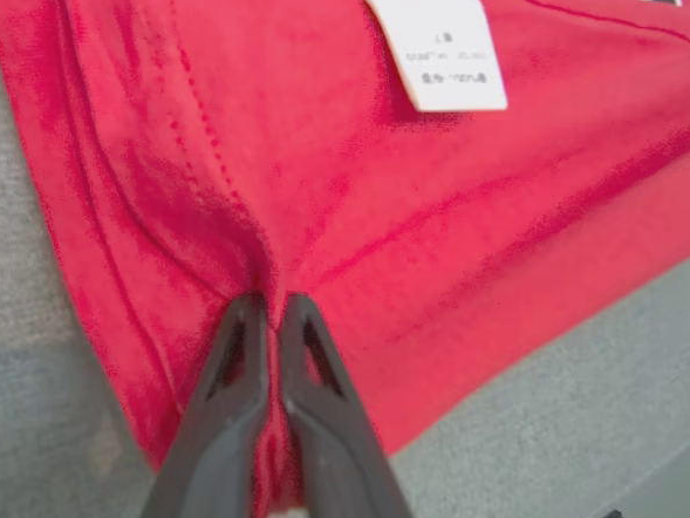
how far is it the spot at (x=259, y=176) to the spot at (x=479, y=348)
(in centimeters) Around 7.5 cm, point to point.
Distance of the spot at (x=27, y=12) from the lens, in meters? The spot at (x=27, y=12) sits about 0.096 m away.
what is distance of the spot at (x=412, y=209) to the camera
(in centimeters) Roughly 14.1 cm from the viewpoint.
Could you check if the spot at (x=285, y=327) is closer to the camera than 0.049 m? no
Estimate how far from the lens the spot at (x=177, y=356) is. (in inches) 4.0 in, roughly.
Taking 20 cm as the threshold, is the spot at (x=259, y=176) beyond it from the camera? no
